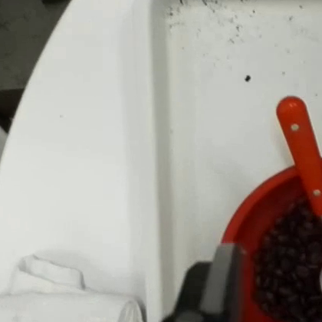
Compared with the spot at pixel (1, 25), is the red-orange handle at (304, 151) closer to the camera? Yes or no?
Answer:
Yes
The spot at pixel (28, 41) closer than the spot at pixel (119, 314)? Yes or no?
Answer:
No
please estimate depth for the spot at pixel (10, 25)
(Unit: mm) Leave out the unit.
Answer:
1325
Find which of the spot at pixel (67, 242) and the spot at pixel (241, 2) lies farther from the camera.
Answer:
spot at pixel (67, 242)
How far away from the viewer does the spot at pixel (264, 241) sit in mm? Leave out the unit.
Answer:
390
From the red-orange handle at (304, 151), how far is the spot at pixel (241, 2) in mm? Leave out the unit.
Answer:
136
